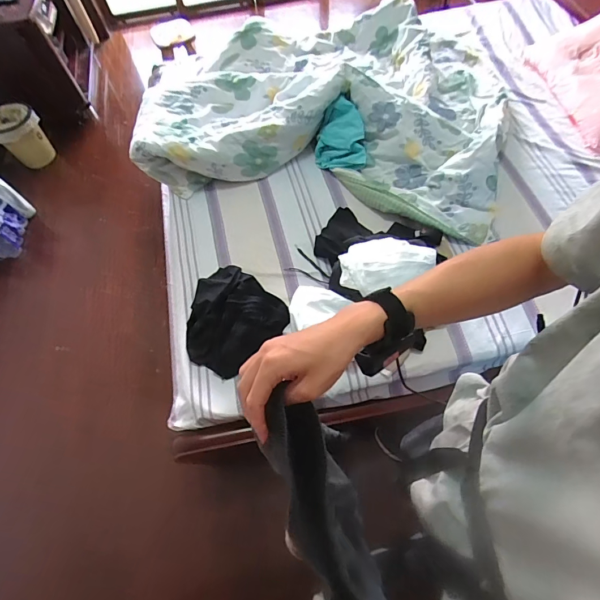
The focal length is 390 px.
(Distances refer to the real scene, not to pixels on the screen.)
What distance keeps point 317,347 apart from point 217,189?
1241mm

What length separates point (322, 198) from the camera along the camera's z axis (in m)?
1.414

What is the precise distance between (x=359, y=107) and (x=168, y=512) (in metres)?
1.626

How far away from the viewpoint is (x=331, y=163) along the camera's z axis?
146.0 cm

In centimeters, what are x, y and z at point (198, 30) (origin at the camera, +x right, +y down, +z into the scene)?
(-60.6, -161.5, 235.2)

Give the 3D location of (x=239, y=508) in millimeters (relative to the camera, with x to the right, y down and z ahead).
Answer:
(-234, 805, 1487)

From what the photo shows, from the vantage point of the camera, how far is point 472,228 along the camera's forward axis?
4.130 feet

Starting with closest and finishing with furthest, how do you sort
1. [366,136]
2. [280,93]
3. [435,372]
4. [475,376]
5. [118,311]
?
[475,376]
[435,372]
[366,136]
[280,93]
[118,311]

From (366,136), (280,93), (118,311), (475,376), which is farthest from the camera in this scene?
(118,311)

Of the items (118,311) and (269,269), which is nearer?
(269,269)

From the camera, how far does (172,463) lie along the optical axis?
151.2 centimetres

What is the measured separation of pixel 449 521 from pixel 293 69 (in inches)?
71.01

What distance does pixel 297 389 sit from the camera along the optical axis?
1.209 ft

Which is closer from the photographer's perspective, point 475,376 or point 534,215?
point 475,376

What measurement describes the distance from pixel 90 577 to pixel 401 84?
84.82 inches

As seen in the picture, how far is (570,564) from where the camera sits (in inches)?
10.81

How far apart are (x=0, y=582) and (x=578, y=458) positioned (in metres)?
1.769

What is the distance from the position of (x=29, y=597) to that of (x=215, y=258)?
128.6 cm

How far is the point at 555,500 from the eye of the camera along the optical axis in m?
0.304

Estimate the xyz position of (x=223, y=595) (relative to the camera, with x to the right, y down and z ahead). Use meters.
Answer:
(-0.253, 0.985, 1.281)

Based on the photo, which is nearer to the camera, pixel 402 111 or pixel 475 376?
pixel 475 376

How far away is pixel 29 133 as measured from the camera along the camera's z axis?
6.572ft

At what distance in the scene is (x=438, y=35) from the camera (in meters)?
1.715
